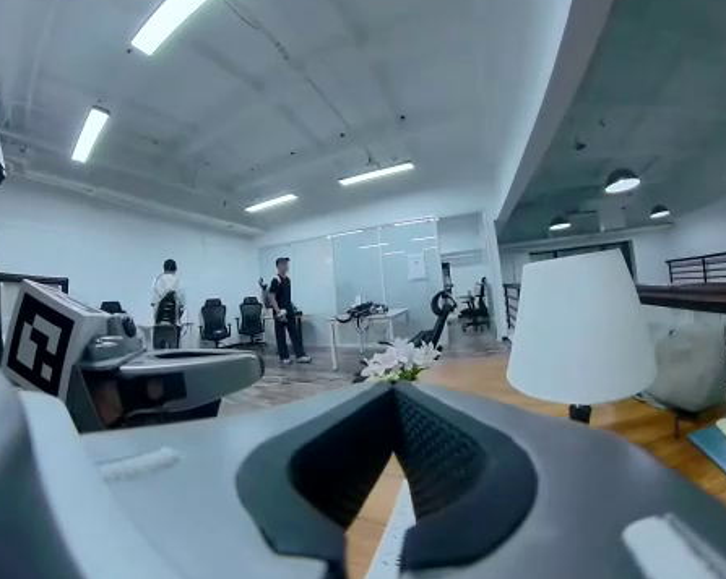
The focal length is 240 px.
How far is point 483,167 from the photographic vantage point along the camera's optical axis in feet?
11.947

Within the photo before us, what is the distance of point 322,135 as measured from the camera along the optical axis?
139.36 inches

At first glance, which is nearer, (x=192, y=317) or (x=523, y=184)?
(x=523, y=184)

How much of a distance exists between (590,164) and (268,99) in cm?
549.1

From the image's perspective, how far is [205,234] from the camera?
184.98 inches

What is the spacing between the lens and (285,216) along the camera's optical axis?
5473 mm

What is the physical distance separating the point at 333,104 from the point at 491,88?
2.098 metres

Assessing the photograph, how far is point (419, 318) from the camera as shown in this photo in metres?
4.271

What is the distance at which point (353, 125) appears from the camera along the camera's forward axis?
3.329m

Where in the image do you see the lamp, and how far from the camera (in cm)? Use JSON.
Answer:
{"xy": [582, 323], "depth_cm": 20.7}

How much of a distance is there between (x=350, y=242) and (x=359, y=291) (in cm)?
98.7

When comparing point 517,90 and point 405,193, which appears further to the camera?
point 405,193

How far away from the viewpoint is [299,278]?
5.238 meters

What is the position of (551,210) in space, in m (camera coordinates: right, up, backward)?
(4.258, 1.741, -4.402)

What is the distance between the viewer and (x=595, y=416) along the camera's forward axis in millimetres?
383

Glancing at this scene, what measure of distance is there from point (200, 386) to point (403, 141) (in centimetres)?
447.6

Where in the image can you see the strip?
(380, 560)

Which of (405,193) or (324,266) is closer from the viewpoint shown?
(405,193)

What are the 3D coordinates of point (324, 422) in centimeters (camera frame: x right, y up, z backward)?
(-1.3, -4.3, -7.5)
